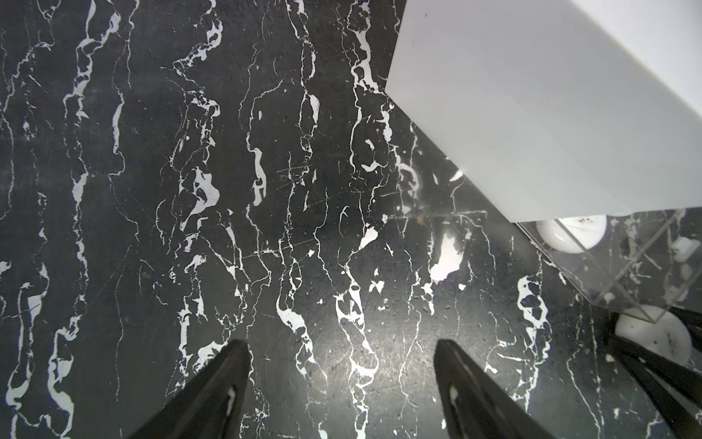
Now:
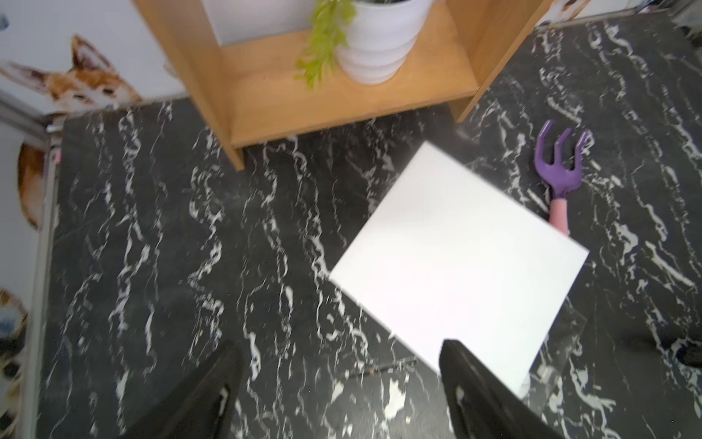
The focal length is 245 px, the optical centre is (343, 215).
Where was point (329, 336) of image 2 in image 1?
[366, 166]
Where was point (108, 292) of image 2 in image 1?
[63, 68]
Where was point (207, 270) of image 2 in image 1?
[202, 56]
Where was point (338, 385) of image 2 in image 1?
[371, 231]
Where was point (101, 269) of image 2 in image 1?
[53, 37]
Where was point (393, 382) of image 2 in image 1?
[448, 237]
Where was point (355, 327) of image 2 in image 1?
[404, 160]
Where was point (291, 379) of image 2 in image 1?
[306, 214]
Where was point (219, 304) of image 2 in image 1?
[215, 105]
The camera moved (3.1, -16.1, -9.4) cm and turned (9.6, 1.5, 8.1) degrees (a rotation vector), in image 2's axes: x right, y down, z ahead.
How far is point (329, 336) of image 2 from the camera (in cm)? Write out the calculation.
In image 1: (366, 166)
Lens distortion: small, but non-square pixels can throw off triangulation
Depth by eye ≈ 33.4 cm
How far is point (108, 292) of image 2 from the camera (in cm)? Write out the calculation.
In image 1: (63, 68)
Lens distortion: small, but non-square pixels can throw off triangulation
Depth by eye ≈ 35.4 cm
